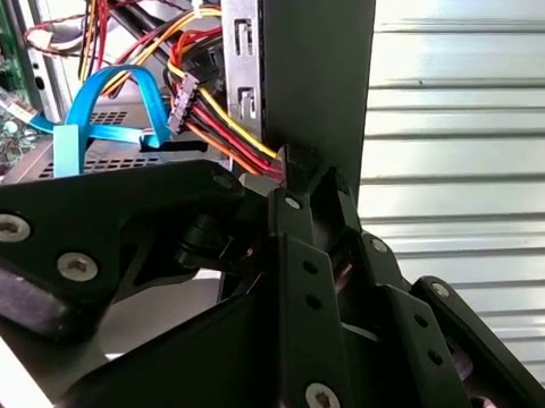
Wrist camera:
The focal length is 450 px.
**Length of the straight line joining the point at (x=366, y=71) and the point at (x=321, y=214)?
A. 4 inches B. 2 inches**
B

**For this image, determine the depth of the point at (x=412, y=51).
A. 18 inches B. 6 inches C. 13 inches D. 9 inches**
C

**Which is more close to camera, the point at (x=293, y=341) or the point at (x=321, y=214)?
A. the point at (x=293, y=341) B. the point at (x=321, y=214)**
A

